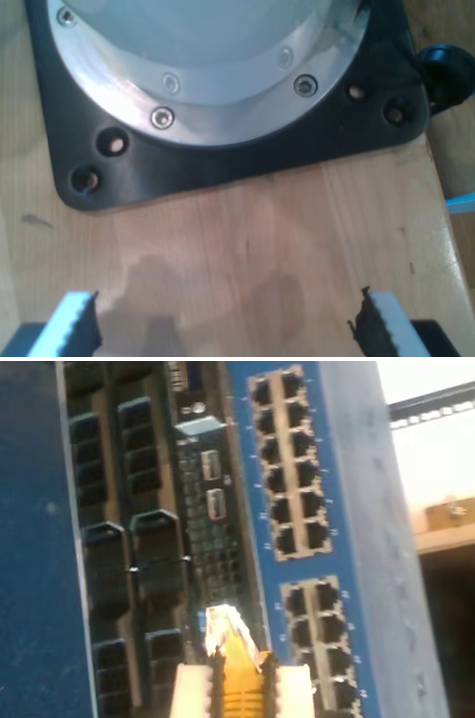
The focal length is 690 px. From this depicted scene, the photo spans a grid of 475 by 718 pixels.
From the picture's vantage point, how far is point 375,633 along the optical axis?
0.30 m

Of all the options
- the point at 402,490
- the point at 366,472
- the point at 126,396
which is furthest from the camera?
the point at 402,490

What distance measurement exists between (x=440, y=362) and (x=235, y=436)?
807 mm

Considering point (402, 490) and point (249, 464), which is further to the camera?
point (402, 490)

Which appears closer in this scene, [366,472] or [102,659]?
[102,659]

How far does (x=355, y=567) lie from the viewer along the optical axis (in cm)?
29.6

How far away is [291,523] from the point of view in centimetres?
30.7

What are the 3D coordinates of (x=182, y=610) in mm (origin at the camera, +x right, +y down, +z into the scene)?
(-24, 31, 307)

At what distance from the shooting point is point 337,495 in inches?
11.98

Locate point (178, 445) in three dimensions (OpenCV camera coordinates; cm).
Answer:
(-2.7, -4.3, 31.7)

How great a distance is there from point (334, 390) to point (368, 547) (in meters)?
0.08

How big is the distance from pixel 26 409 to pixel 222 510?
0.29m

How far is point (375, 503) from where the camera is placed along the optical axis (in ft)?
1.24

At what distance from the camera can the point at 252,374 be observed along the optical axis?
1.044ft

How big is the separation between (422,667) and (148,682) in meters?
0.19

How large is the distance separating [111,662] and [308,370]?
16.0 cm

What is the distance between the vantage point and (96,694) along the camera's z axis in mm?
319

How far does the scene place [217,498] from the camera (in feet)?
1.02

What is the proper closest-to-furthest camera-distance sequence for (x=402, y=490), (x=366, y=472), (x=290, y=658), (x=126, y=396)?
(x=290, y=658), (x=126, y=396), (x=366, y=472), (x=402, y=490)

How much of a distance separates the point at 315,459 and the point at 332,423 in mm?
18

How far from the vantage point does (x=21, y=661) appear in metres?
0.49

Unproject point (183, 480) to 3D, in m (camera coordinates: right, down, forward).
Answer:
(-0.025, -0.027, 0.317)

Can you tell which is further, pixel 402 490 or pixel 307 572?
pixel 402 490
